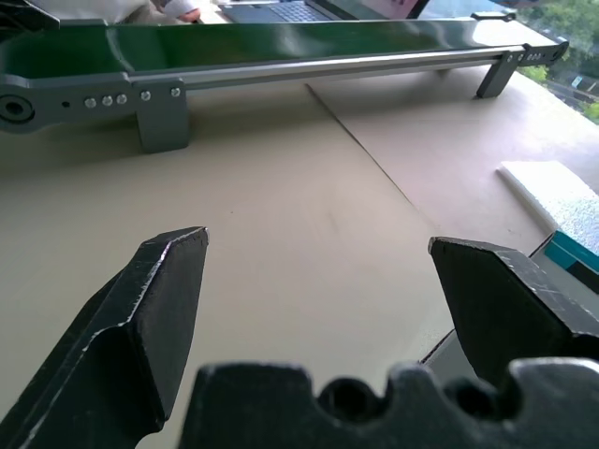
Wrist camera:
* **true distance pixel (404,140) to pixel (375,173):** 8 cm
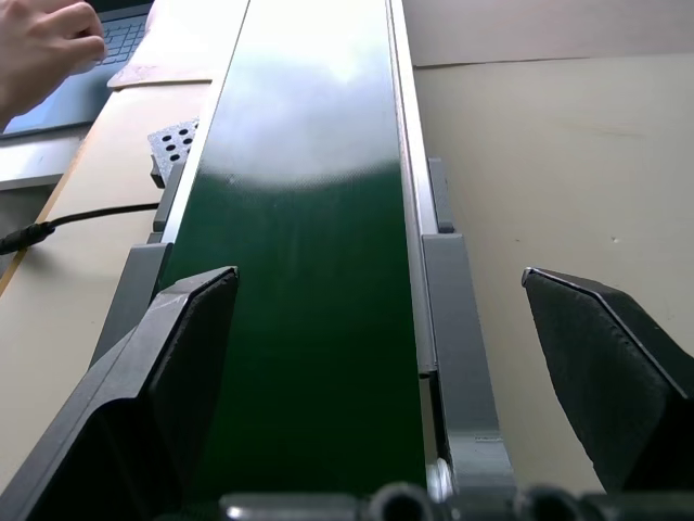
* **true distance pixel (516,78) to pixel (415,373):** 27 cm
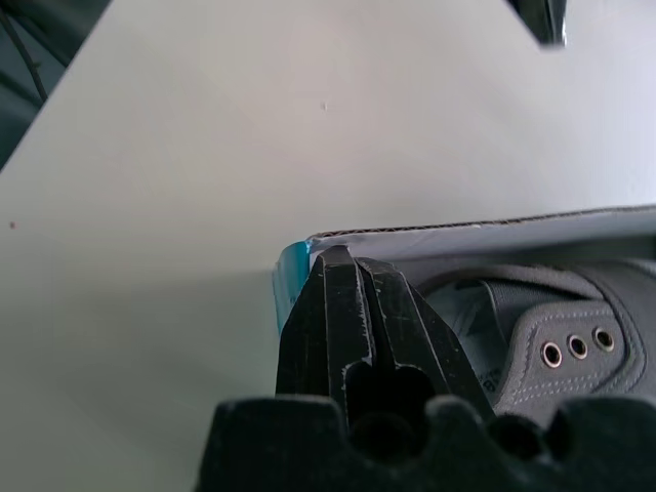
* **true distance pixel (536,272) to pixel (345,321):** 9 cm
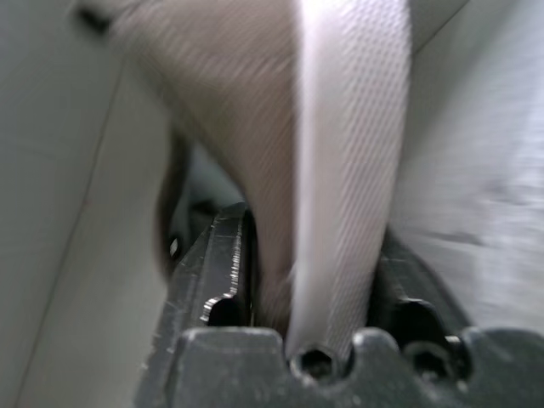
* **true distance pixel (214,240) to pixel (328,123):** 3 cm
